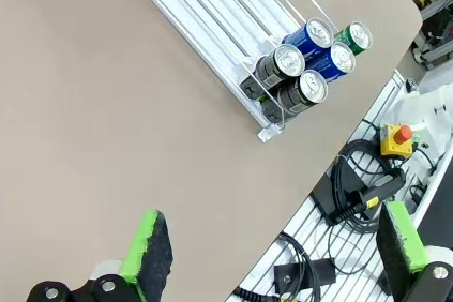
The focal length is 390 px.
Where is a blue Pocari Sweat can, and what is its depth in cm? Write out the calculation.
Position in the image: (313, 36)
Opposite edges: (301, 27), (319, 52)
Size in the image = sqrt((319 - 301)^2 + (52 - 27)^2) = 31 px
Actual size: about 4.8 cm
Distance from the camera = focal length * actual size / size in the image = 390 * 4.8 / 31 = 60.4 cm
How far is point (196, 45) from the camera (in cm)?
63.0
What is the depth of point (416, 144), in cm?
97.7
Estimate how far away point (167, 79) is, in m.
0.594
